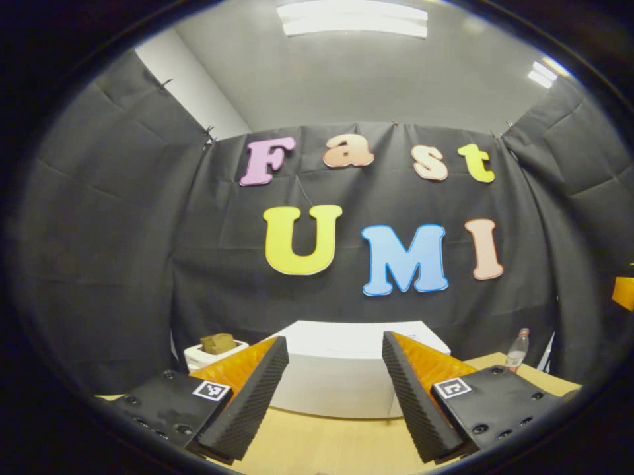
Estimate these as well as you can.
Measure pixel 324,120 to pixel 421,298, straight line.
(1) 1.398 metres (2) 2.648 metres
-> 2
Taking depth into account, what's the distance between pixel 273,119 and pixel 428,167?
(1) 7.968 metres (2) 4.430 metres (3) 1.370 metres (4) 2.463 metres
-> 4
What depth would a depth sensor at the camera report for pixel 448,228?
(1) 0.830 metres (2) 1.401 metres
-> 1
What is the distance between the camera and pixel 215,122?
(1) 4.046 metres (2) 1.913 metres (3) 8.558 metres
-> 2
